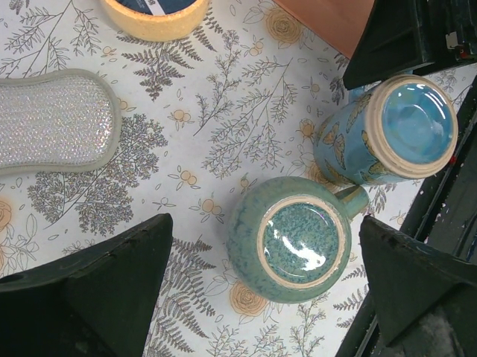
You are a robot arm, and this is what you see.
**I'm aiming for the green mug at (294, 249): left or right from here?**
right

**What's the horizontal offset of the sponge at (25, 123) from the tool tip in this view? Measure in cm. Just the number. Positive means right.**
-20.5

**Along the approach axis only, how far from the fingertips to the green mug at (294, 249)? Measure in cm. Just the number.**
3.7

